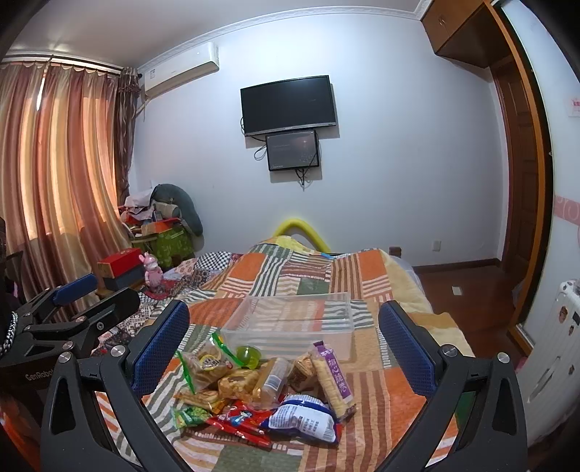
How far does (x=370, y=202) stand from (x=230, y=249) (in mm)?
1284

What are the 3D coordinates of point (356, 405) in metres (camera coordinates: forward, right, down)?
(0.253, 0.107, 0.242)

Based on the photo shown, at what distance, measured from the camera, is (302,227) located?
1806 millimetres

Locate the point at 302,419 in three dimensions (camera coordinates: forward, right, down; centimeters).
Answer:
(21.0, 2.3, 21.7)

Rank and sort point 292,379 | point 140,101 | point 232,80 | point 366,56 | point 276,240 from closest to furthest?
1. point 292,379
2. point 276,240
3. point 366,56
4. point 232,80
5. point 140,101

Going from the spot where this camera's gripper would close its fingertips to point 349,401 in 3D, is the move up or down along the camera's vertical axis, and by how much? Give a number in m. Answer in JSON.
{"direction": "down", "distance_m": 0.180}

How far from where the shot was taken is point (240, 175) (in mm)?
1801

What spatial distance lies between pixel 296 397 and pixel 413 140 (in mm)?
1870

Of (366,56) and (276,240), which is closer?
(276,240)

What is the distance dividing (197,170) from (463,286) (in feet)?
8.31

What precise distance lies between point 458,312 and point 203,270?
1.71 metres

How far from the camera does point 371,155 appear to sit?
156.0 cm

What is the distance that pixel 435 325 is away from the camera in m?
0.40

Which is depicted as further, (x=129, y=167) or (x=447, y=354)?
(x=129, y=167)

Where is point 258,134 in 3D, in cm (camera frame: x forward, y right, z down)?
(161.5, -19.5, -83.9)

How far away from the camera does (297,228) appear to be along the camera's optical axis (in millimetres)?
1824

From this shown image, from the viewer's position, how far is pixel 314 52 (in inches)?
53.69

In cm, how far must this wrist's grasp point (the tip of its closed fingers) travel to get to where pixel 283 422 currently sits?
20.5

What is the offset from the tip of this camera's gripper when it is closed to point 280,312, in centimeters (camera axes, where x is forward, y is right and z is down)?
(46.6, -1.0, 15.7)

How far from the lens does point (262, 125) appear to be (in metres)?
1.58

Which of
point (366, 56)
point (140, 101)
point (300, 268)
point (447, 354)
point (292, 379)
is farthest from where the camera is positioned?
point (140, 101)

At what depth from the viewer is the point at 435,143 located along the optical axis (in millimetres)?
1404

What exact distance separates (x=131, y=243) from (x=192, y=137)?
3.642ft

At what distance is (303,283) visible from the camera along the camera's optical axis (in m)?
0.80

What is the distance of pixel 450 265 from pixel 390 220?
2.573 ft

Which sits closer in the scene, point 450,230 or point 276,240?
point 276,240

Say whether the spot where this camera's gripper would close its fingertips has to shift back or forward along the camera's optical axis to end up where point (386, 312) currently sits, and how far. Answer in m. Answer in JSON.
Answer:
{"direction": "back", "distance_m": 0.024}
